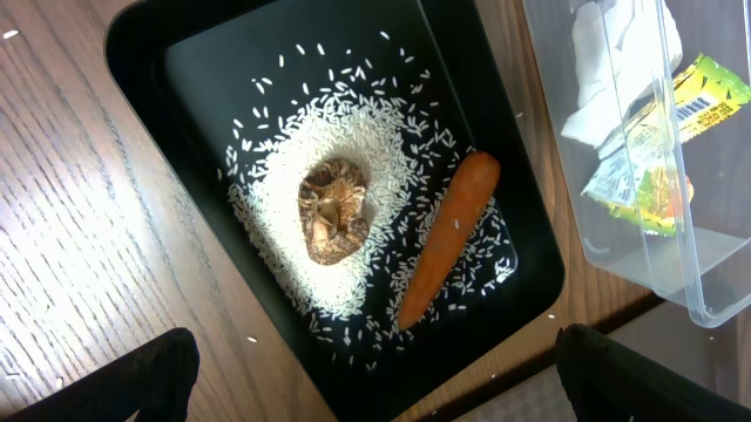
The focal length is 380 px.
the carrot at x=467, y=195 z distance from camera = 252 mm.
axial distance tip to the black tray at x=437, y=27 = 203 mm.
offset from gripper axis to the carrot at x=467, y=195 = Right by 60 mm; down by 29 mm.
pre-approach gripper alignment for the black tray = Right by 39 mm; up by 71 mm.
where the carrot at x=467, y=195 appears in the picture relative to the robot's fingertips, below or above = Above.
